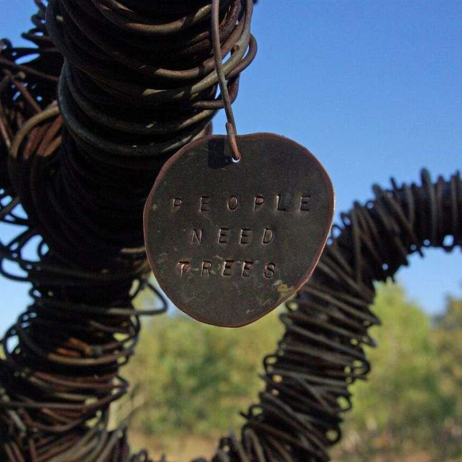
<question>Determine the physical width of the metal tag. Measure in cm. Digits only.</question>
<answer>6.2</answer>
